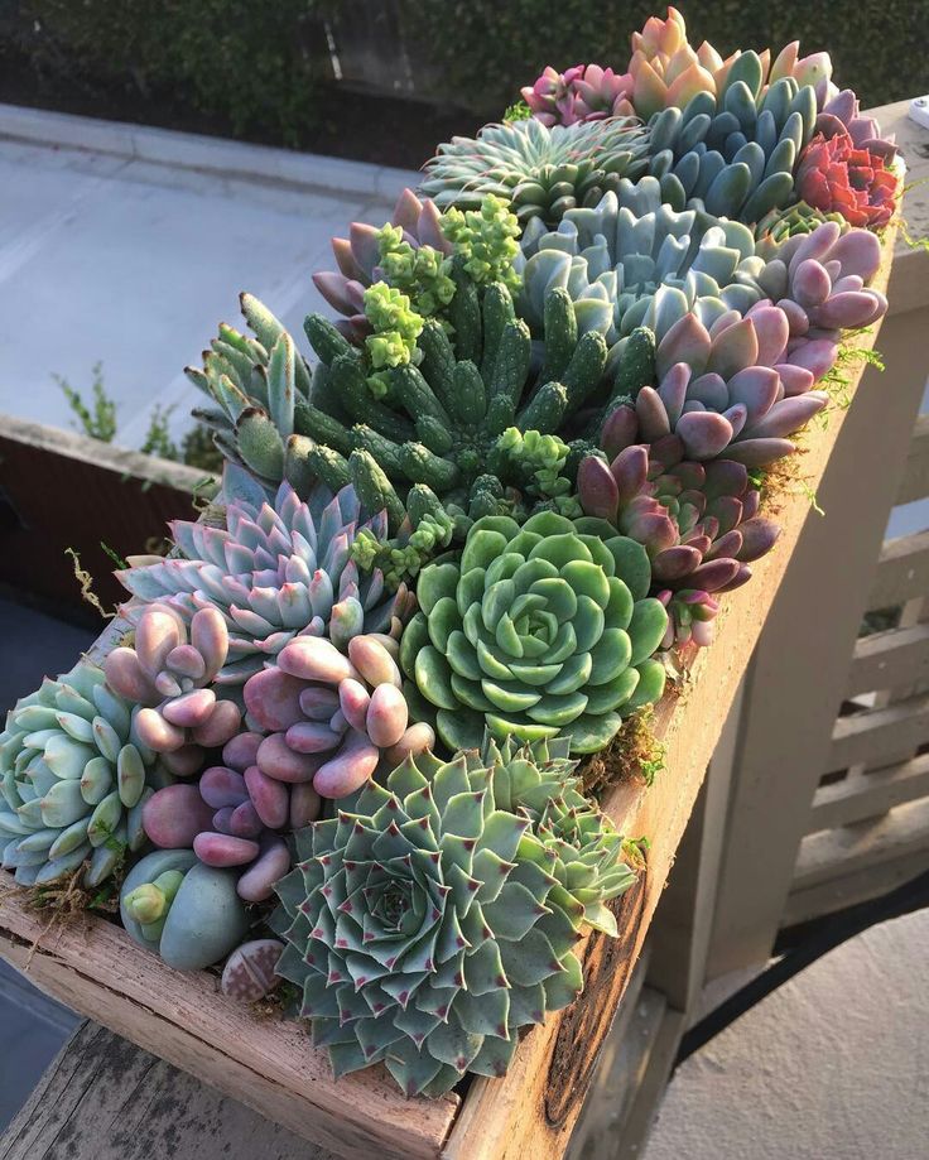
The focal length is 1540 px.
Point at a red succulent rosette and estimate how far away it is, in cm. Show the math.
Position in the image: (847, 181)
Edges: (804, 150), (893, 212)
Size in pixels = sqrt((893 - 804)^2 + (212 - 150)^2) = 108 px
Actual size: about 4.7 cm
Depth = focal length * actual size / size in pixels = 1540 * 4.7 / 108 = 67.0 cm
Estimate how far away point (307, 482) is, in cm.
58.6
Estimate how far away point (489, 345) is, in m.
0.616
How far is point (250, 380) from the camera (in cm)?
60.0
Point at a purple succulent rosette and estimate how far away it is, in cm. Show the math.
Position in the image: (721, 391)
Edges: (602, 427), (807, 369)
Size in pixels = sqrt((807 - 602)^2 + (427 - 369)^2) = 213 px
Actual size: about 8.0 cm
Depth = focal length * actual size / size in pixels = 1540 * 8.0 / 213 = 57.8 cm
